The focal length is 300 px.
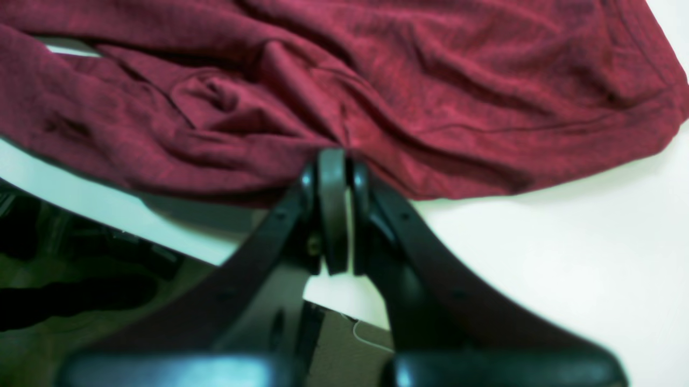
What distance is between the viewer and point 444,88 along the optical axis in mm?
170

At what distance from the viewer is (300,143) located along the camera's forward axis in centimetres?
15.0

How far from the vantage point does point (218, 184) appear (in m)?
0.15

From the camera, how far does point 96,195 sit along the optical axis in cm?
18.2

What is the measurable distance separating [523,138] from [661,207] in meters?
0.08

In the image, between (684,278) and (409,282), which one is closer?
(409,282)

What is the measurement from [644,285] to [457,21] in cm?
17.2

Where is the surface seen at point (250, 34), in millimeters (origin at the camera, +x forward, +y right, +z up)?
(162, -52, 88)

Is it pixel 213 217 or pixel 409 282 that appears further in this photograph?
pixel 213 217

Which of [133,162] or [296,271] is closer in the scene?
[296,271]

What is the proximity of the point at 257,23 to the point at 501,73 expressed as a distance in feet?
0.46

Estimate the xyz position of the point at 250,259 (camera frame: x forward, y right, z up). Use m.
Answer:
(0.068, -0.022, -0.015)

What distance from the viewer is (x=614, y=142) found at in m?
0.15

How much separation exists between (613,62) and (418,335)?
188 millimetres

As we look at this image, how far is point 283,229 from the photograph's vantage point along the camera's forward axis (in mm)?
79

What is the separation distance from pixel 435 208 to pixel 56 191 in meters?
0.23

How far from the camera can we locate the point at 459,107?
16.7 cm

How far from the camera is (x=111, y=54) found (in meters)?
0.18

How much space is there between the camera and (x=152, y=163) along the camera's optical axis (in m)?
0.15

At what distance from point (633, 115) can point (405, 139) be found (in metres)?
0.12

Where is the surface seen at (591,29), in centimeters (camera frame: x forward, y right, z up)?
(15.4, 13.0, 8.7)
